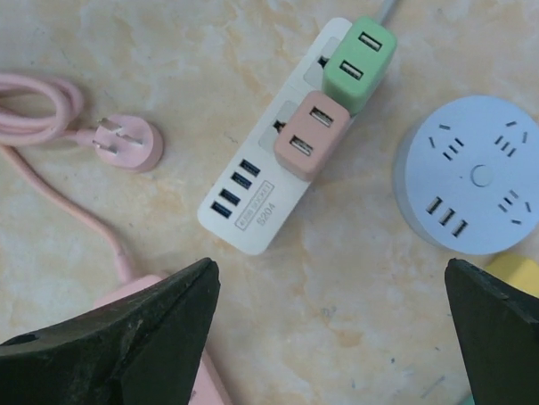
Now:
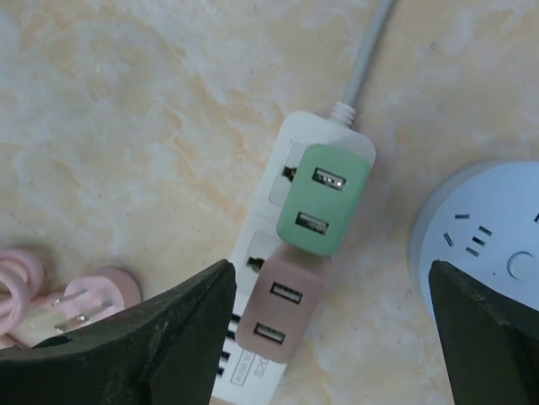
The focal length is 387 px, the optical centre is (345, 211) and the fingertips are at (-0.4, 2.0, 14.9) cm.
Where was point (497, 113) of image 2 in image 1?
[476, 71]
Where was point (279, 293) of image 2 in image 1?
[315, 116]
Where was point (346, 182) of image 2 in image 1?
[381, 46]
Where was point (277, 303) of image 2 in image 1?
[313, 123]
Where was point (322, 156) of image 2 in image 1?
[367, 23]
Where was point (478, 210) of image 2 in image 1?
[457, 125]
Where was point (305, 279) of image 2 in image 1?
[337, 110]
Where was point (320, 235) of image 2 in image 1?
[355, 79]
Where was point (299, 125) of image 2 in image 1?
[338, 26]
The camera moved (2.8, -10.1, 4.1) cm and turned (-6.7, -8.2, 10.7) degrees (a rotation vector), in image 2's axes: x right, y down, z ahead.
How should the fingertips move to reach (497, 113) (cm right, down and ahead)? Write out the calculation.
In image 1: (476, 71)
Lens distortion: small
Corrected for the turn = (476, 71) rotated by (6.7, 8.2, -10.7) degrees = (514, -23)
Parallax in y = -23 - 113 = -136 px
Pixels from centre = -23 - 211 = -234 px
Depth = (focal length * move down - pixels from centre * move ahead) / parallax = (387 * (-10.1) - (-234) * 4.1) / (-136) = (-3908.7 - (-959.4)) / (-136) = -2949.3 / (-136) = 21.7 cm
Right of the camera = (x - centre x) * depth / focal length = (497 - 345) * 21.7 / 387 = 8.5 cm
Down from the camera = (y - centre y) * depth / focal length = (113 - 211) * 21.7 / 387 = -5.5 cm
From the fingertips = (right, down, depth) - fingertips = (8.5, -5.5, 21.7) - (-0.4, 2.0, 14.9) = (8.9, -7.5, 6.8) cm
Would closing now pinch that exact spot? no
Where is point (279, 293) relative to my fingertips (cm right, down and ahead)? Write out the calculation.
In image 1: (315, 116)
Lens distortion: small
Corrected for the turn = (315, 116) rotated by (6.7, 8.2, -10.7) degrees = (348, 69)
Parallax in y = 69 - 293 = -224 px
Pixels from centre = 69 - 211 = -142 px
Depth = (focal length * move down - pixels from centre * move ahead) / parallax = (387 * (-10.1) - (-142) * 4.1) / (-224) = (-3908.7 - (-582.2)) / (-224) = -3326.5 / (-224) = 14.9 cm
Right of the camera = (x - centre x) * depth / focal length = (279 - 345) * 14.9 / 387 = -2.5 cm
Down from the camera = (y - centre y) * depth / focal length = (293 - 211) * 14.9 / 387 = 3.2 cm
From the fingertips = (right, down, depth) - fingertips = (-2.5, 3.2, 14.9) - (-0.4, 2.0, 14.9) = (-2.1, 1.2, 0.0) cm
Would closing now pinch that exact spot? maybe
